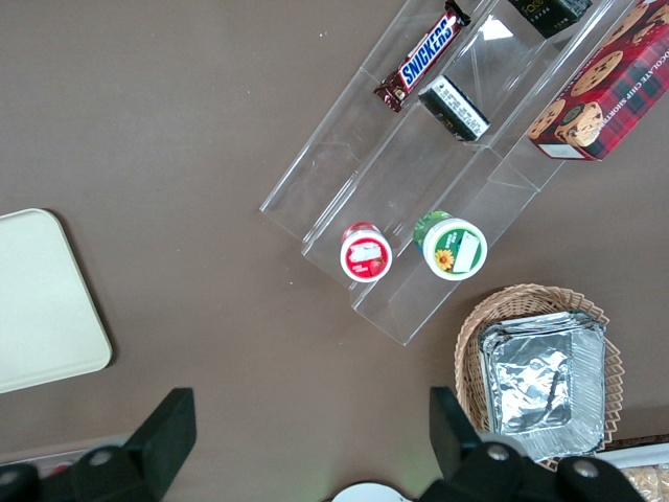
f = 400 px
Operator: At what distance from the camera does the point at 538,186 appear (cm)? Roughly is fine. Format: JSON
Robot: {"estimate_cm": 43}
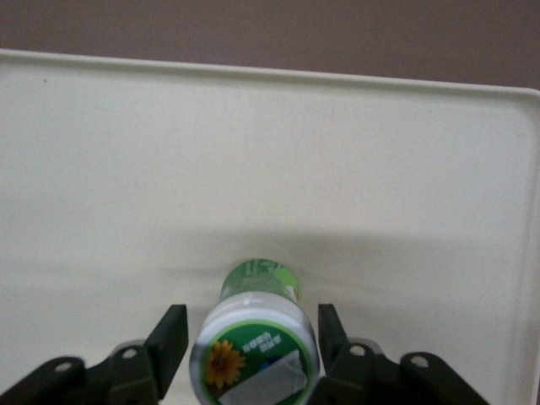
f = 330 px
Operator: At what distance from the camera does the point at 355,206 appear (cm)? Roughly is fine. Format: JSON
Robot: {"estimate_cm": 21}
